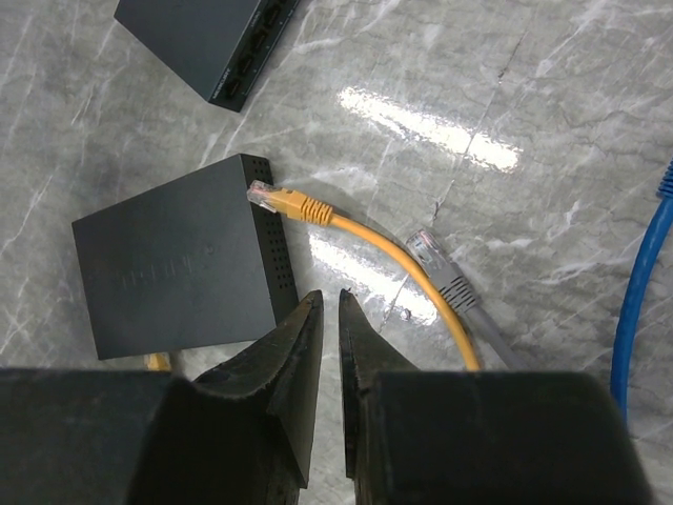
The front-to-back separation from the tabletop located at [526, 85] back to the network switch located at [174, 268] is 6.7 centimeters.
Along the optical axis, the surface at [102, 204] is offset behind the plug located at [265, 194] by 10.5 centimeters.
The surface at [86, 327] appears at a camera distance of 33.2 centimeters.
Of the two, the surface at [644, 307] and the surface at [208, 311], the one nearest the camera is the surface at [644, 307].
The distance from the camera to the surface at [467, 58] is 18.7 centimeters.
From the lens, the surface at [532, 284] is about 18.2 centimeters away.
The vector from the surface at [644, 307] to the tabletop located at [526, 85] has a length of 10.4 centimeters.
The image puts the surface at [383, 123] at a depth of 20.8 centimeters.
